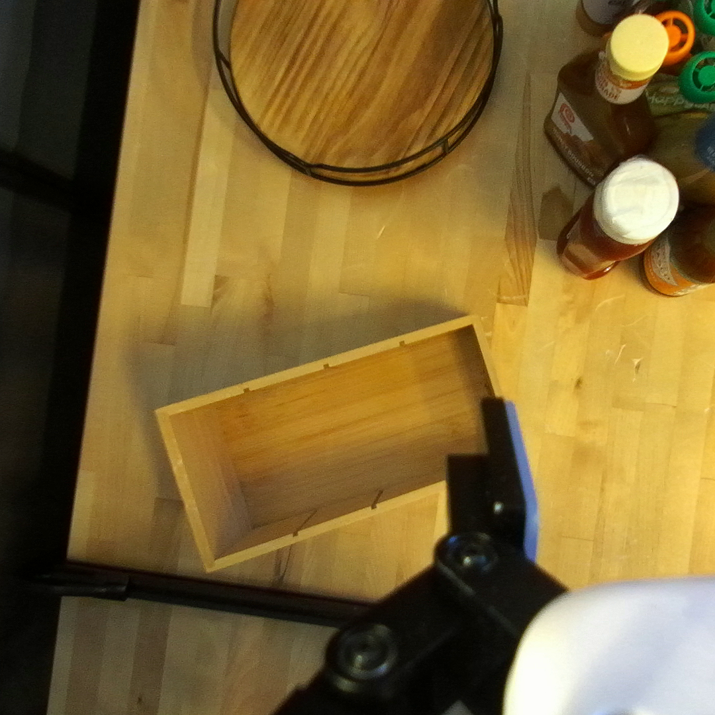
**With the least rotation, the arm should get the white cap @ column 637, row 192 off the edge of the image. Should the camera yaw right or left?**
left

**Does the white cap @ column 637, row 192 appear somewhere other than left of the photo's centre?**
yes

